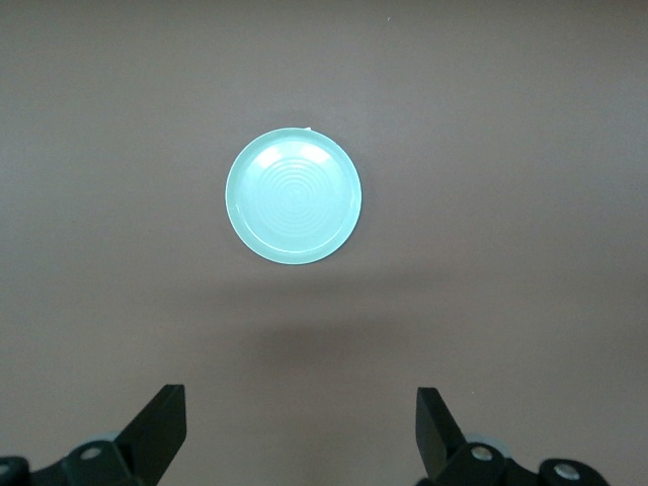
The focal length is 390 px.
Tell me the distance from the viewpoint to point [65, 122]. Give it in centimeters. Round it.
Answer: 53 centimeters
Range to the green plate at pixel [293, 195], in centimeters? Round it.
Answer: 54 centimeters
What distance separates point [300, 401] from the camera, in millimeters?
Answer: 583 millimeters
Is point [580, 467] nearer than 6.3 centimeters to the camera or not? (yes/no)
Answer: no
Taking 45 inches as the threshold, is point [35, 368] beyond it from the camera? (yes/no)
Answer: no
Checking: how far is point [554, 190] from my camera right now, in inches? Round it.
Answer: 22 inches
